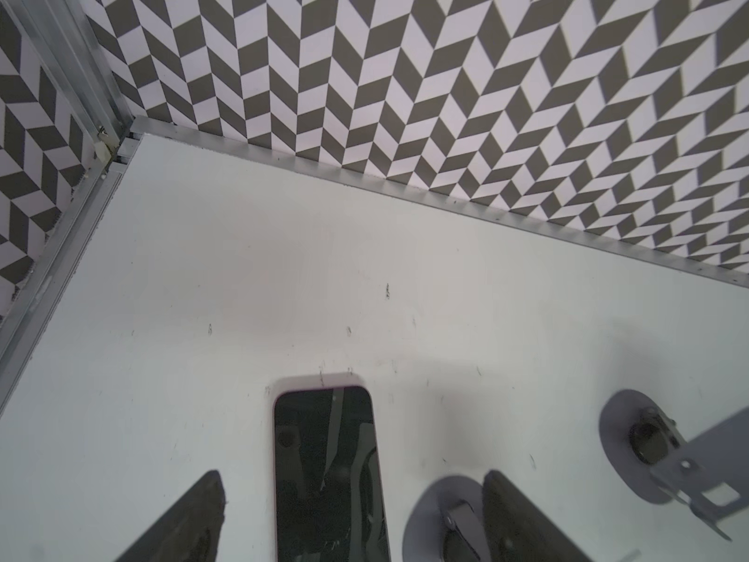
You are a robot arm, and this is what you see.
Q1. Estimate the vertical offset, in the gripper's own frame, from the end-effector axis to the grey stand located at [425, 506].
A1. Go 14.2 cm down.

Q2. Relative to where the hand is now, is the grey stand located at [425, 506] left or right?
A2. right

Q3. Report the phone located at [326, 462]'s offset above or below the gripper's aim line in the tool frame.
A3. It's 11.2 cm down.

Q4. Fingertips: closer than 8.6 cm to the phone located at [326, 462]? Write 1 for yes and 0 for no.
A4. 0

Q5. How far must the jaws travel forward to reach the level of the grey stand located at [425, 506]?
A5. Around 7.9 cm forward.

